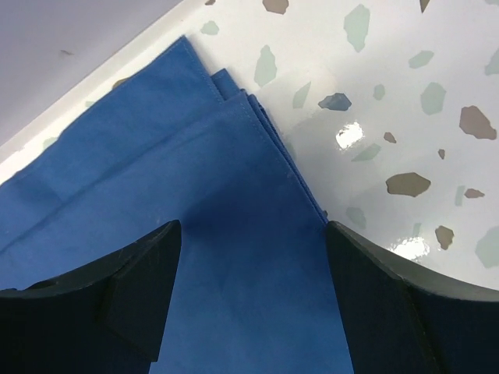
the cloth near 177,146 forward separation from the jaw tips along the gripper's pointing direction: 41 mm
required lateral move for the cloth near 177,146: left
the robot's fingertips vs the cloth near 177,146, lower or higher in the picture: lower
